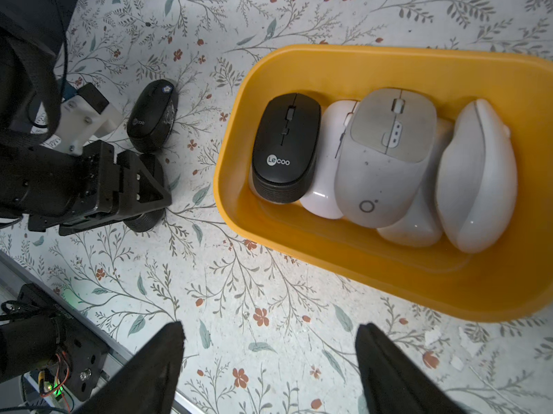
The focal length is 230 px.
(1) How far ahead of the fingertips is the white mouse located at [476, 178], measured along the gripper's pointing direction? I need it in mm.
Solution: 88 millimetres
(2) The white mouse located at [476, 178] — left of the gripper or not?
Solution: no
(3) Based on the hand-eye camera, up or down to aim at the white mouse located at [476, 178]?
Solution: up
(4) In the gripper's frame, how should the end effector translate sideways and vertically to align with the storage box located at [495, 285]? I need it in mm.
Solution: right 156 millimetres, down 34 millimetres
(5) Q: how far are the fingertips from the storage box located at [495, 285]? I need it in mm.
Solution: 171 millimetres
